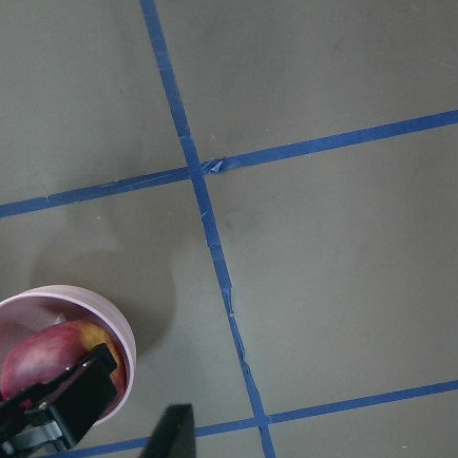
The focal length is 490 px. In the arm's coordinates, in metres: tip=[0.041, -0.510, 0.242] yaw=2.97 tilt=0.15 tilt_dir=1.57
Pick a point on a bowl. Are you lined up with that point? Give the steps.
Bowl: at (27, 304)
Spot straight below the gripper: (313, 235)
Offset right in the image ≈ -0.216 m
Offset up in the image ≈ -0.040 m
Image right, in the arm's axes = (cos(yaw), sin(yaw)) = (cos(2.97), sin(2.97)) = (-0.985, 0.171)
Image up, in the arm's axes = (-sin(yaw), cos(yaw)) = (-0.171, -0.985)
Move = offset right × image right + offset up × image up = -0.216 × (-0.985, 0.171) + (-0.040) × (-0.171, -0.985) = (0.220, 0.002) m
New position = tip + move = (0.041, -0.510) + (0.220, 0.002) = (0.261, -0.508) m
Length of the move = √(0.220² + 0.002²) = 0.220 m
Lined up (within 0.02 m)? 0.220 ≥ 0.02, so no
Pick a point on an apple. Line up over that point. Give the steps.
Apple: at (43, 363)
Spot straight below the gripper: (313, 235)
Offset right in the image ≈ -0.187 m
Offset up in the image ≈ -0.066 m
Image right, in the arm's axes = (cos(yaw), sin(yaw)) = (cos(2.97), sin(2.97)) = (-0.985, 0.171)
Image up, in the arm's axes = (-sin(yaw), cos(yaw)) = (-0.171, -0.985)
Move = offset right × image right + offset up × image up = -0.187 × (-0.985, 0.171) + (-0.066) × (-0.171, -0.985) = (0.195, 0.033) m
New position = tip + move = (0.041, -0.510) + (0.195, 0.033) = (0.236, -0.477) m
Length of the move = √(0.195² + 0.033²) = 0.198 m
Lined up before the move (within 0.02 m)? 0.198 ≥ 0.02, so no
